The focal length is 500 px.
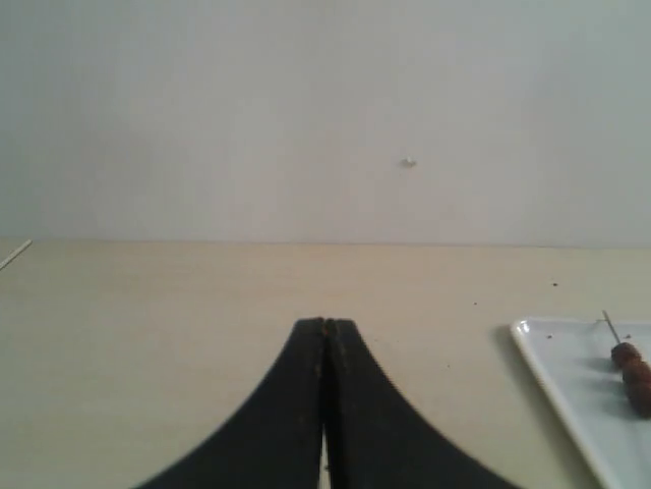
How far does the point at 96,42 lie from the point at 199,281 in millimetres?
295

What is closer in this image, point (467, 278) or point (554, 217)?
point (467, 278)

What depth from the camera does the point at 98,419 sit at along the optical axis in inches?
15.57

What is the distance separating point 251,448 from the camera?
0.219 ft

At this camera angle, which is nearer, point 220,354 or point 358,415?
point 358,415

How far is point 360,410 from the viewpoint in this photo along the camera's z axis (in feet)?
0.26

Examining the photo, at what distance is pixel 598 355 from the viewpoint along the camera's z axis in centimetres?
49.1

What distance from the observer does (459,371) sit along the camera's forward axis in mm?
464

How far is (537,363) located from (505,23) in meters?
0.37

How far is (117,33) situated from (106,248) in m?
0.28

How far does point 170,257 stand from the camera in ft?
2.15

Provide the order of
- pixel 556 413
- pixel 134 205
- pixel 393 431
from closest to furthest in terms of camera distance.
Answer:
pixel 393 431 < pixel 556 413 < pixel 134 205

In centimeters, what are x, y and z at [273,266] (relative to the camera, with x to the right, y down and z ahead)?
(-6.5, 5.7, 64.2)

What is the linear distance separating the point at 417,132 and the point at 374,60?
0.11 m

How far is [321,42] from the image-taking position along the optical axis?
0.57 m

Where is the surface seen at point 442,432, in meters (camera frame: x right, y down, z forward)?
(0.093, 0.164, 0.394)

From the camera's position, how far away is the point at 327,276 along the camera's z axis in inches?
24.47

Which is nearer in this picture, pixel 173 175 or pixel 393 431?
pixel 393 431

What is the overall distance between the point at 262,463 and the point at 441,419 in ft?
1.25

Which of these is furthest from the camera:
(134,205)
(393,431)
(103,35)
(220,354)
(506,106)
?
(134,205)

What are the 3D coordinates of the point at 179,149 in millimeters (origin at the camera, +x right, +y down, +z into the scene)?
(-181, -91, 631)

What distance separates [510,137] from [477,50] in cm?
12.0

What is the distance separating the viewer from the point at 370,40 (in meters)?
0.57
